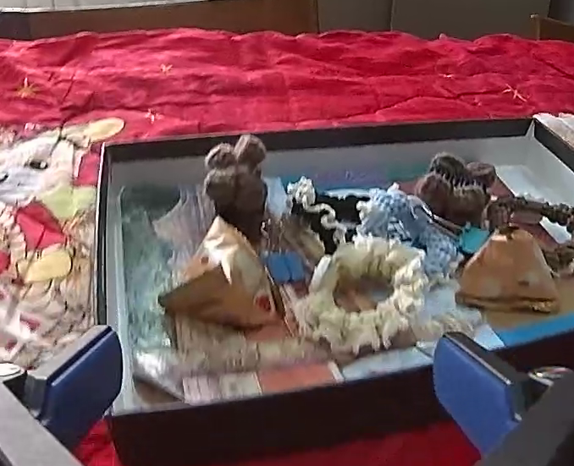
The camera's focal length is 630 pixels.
Q1. Can you tell me which is farther away, pixel [411, 119] or pixel [7, 4]?
[A] pixel [7, 4]
[B] pixel [411, 119]
A1. A

Q2. Is pixel [285, 158] farther from the camera than pixel [377, 298], or is it the other way around?
[A] pixel [285, 158]
[B] pixel [377, 298]
A2. A

Q3. Please identify which of pixel [217, 242] and pixel [167, 84] is nearest the camera.
[A] pixel [217, 242]
[B] pixel [167, 84]
A3. A

Q4. What distance separates pixel [157, 374] from the camera?
[A] 124 millimetres
[B] 273 millimetres
A4. B

